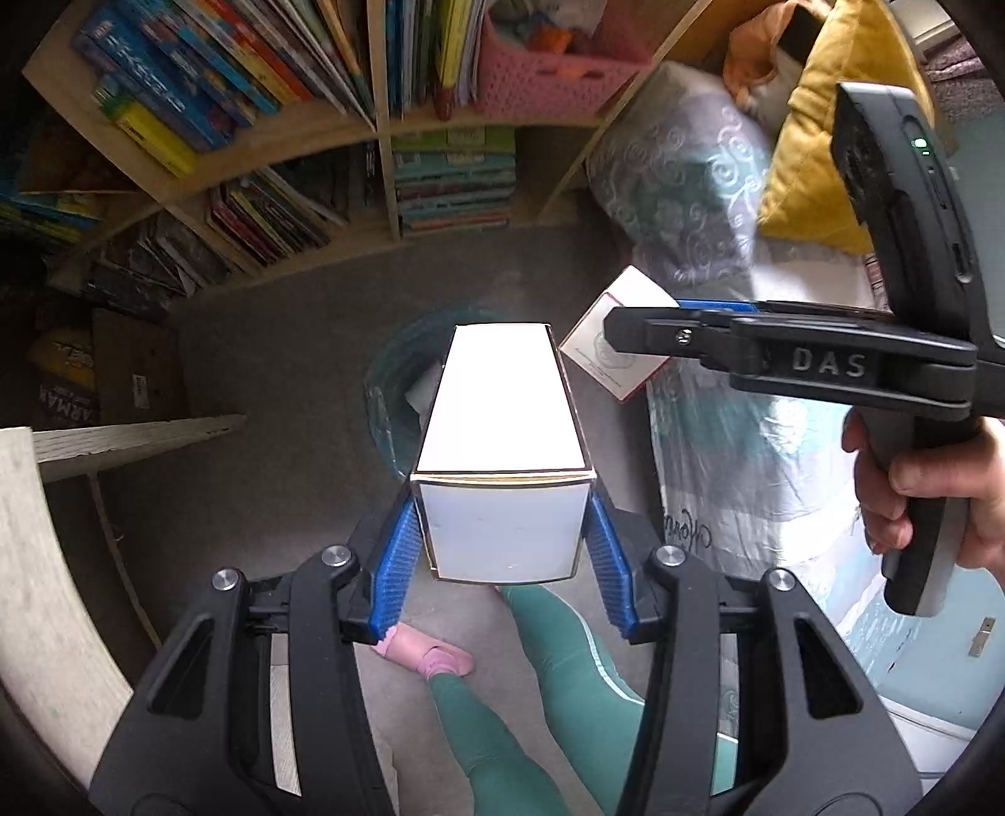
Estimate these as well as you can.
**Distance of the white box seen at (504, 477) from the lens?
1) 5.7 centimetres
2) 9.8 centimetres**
2)

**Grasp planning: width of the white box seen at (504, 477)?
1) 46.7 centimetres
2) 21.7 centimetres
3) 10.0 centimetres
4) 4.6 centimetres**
4)

